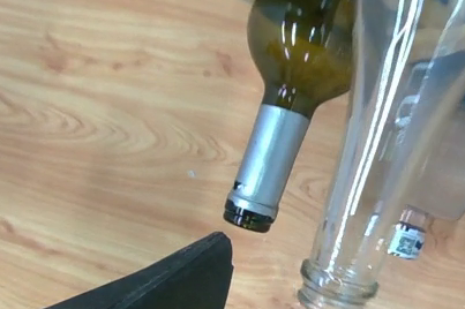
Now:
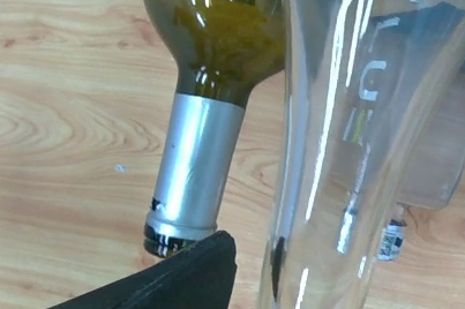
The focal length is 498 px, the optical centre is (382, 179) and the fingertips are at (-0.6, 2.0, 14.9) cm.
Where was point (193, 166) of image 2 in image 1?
[268, 158]
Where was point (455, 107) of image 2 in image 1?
out of view
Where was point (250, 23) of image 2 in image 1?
[322, 58]
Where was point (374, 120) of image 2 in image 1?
[403, 140]
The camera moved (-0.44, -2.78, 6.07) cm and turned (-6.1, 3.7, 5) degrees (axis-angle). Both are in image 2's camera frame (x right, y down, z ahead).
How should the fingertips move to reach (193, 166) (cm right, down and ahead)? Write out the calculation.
In image 1: (268, 158)
Lens distortion: small
With the camera's turn undone = (268, 158) rotated by (6.1, -3.7, -5) degrees = (229, 115)
Shift in y = 115 - 166 = -51 px
Pixels from centre = 115 - 179 = -64 px
Depth = (focal length · move down - pixels from centre · move ahead) / shift = (498 · (-2.78) - (-64) · 6.07) / (-51) = (-1384.44 - (-388.48)) / (-51) = -995.96 / (-51) = 19.5 cm
Right of the camera = (x - centre x) · depth / focal length = (193 - 382) · 19.5 / 498 = -7.4 cm
Down from the camera = (y - centre y) · depth / focal length = (166 - 179) · 19.5 / 498 = -0.5 cm
Offset = (right, down, depth) - fingertips = (-7.4, -0.5, 19.5) - (-0.6, 2.0, 14.9) = (-6.8, -2.5, 4.6) cm
Would closing now pinch that exact spot? no
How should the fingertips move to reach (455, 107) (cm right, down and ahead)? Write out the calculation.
In image 1: out of view, so can't triangulate
Estimated depth ≈ 26.1 cm
Right of the camera = (x - centre x) · depth / focal length = (455 - 382) · 26.1 / 498 = 3.8 cm
Down from the camera = (y - centre y) · depth / focal length = (107 - 179) · 26.1 / 498 = -3.8 cm
Offset = (right, down, depth) - fingertips = (3.8, -3.8, 26.1) - (-0.6, 2.0, 14.9) = (4.4, -5.8, 11.2) cm
Would closing now pinch that exact spot? no
